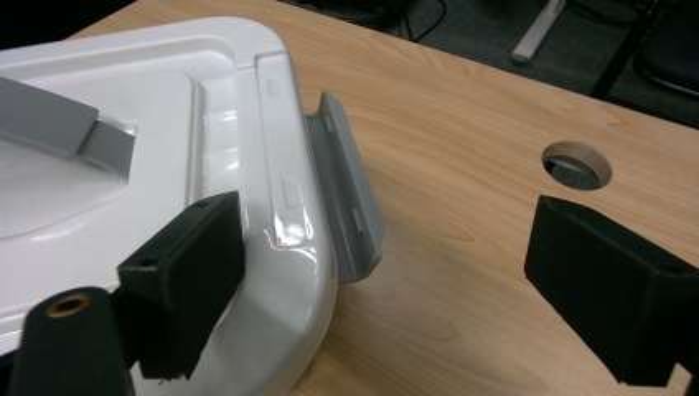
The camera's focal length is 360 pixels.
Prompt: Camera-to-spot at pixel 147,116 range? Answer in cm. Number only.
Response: 13.8

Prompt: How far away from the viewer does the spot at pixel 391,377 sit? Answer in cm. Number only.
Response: 19.7

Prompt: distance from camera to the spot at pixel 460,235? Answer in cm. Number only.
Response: 24.5

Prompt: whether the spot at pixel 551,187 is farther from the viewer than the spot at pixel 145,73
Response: yes

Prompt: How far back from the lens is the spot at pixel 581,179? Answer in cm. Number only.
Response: 28.2

